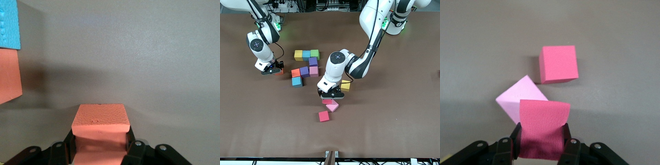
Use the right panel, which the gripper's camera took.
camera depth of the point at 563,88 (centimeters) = 29
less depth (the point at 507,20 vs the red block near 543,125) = red block near 543,125
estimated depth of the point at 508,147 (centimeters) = 10
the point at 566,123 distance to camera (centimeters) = 16
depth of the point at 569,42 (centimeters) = 31
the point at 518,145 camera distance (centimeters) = 14
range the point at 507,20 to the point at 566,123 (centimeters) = 25
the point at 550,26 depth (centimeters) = 31
